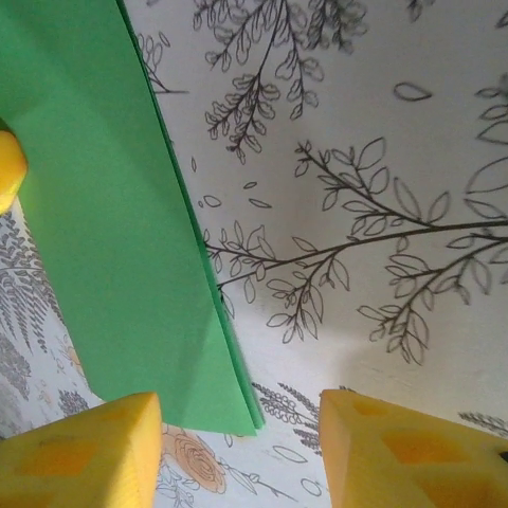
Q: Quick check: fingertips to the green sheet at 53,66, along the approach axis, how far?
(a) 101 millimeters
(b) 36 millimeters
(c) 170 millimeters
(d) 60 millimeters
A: (d)
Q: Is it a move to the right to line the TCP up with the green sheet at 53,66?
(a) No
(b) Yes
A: (a)
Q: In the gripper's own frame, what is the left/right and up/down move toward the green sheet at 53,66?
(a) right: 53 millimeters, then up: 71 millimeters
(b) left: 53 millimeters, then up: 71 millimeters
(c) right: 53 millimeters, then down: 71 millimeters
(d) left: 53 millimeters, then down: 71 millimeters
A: (b)
